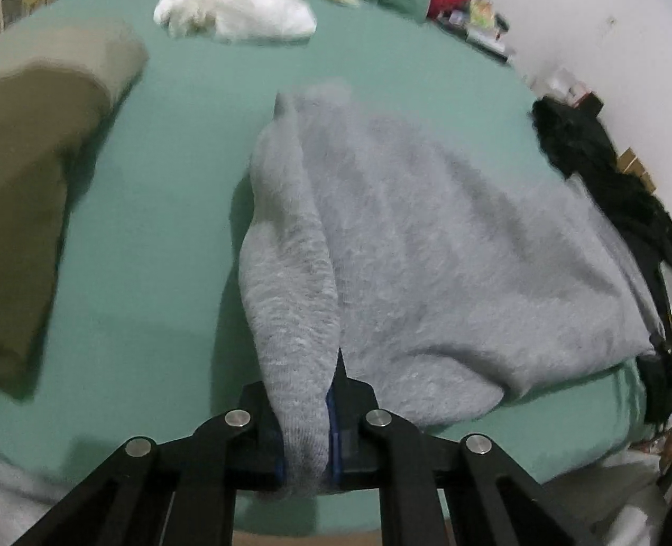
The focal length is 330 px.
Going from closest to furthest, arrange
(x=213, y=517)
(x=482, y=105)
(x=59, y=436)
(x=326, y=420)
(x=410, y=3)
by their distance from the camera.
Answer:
(x=213, y=517), (x=326, y=420), (x=59, y=436), (x=482, y=105), (x=410, y=3)

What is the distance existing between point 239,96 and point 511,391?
0.34 meters

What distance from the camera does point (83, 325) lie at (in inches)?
5.39

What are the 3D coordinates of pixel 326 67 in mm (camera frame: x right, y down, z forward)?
(-6, -270, 370)

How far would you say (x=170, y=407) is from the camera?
0.14 m

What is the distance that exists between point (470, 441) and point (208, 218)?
191 mm

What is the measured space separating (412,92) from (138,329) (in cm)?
45.9

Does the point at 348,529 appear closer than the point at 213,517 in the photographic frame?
No

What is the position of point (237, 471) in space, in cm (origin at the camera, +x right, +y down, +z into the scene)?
(-2.1, 4.4, 5.9)

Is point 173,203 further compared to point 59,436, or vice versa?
point 173,203

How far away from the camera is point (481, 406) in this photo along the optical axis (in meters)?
0.16

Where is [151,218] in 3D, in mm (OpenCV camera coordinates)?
(-117, -35, 182)

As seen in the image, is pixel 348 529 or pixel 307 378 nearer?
pixel 307 378

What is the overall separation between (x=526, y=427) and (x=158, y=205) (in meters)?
0.31

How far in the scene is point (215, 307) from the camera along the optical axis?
0.571ft

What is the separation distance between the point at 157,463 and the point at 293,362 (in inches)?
1.76

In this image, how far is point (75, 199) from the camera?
0.17 meters

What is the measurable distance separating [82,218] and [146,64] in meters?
0.22

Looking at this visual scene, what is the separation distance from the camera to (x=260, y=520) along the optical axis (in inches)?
4.86

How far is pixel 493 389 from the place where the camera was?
0.17 meters

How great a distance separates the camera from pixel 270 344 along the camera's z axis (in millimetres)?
91

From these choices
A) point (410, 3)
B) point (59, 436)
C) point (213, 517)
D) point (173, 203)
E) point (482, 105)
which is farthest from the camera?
point (410, 3)

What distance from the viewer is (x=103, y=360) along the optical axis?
134 mm
